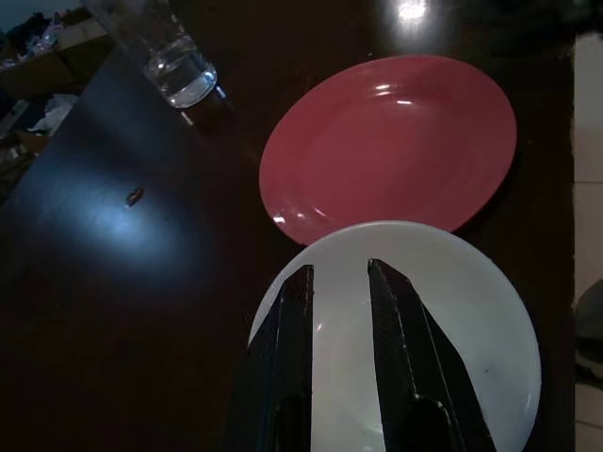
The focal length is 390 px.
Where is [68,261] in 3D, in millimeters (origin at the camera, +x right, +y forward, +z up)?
(-262, 426, -44)

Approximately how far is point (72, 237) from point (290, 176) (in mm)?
285

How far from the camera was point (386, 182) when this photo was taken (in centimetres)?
29.8

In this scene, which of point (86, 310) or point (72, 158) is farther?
point (72, 158)

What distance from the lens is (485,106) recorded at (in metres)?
0.287

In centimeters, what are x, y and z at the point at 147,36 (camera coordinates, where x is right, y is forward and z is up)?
(-17.0, 41.7, 20.2)

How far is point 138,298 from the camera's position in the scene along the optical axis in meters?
0.355

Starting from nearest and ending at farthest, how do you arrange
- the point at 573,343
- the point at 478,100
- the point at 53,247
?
the point at 573,343, the point at 478,100, the point at 53,247

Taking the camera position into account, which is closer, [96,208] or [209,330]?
[209,330]

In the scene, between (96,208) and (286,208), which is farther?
(96,208)

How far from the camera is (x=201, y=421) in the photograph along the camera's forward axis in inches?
10.73

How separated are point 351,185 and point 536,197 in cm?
12.9

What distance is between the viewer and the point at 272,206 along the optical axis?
31.5 centimetres

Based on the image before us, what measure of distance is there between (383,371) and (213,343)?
242 millimetres

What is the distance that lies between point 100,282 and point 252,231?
178 mm

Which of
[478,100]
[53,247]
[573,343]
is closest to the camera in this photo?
[573,343]

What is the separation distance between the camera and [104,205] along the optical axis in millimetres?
451

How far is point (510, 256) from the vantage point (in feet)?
0.786

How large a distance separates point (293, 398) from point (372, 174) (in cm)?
25.9

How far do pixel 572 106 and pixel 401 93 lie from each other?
12.6cm

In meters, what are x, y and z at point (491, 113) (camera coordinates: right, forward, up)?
(0.137, 0.283, 0.080)

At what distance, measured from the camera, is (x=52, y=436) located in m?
0.319

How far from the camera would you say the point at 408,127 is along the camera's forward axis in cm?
31.6
